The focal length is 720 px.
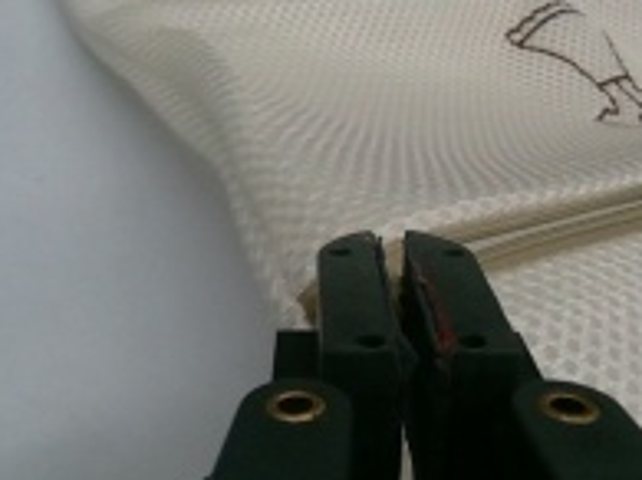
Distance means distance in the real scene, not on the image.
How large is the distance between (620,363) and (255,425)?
119 millimetres

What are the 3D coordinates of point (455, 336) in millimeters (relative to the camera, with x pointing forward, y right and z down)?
(81, 15, 11)

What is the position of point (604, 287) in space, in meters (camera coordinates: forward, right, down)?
(0.174, 0.069, 0.012)

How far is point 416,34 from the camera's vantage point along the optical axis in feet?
0.95

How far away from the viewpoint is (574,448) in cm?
6.5

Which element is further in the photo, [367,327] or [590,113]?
[590,113]

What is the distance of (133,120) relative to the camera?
0.26 m

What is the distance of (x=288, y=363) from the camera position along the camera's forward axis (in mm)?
89

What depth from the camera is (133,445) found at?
7.22 inches

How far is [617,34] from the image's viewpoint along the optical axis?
0.33 meters

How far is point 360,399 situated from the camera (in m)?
0.08

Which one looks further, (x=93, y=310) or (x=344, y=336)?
(x=93, y=310)

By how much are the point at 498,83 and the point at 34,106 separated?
0.18 m

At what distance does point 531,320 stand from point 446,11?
7.15 inches

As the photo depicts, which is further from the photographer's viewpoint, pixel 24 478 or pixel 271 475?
pixel 24 478

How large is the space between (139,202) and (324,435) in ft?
0.60

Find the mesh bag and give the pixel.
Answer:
[610,106]

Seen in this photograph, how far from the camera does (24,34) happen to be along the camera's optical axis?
282mm
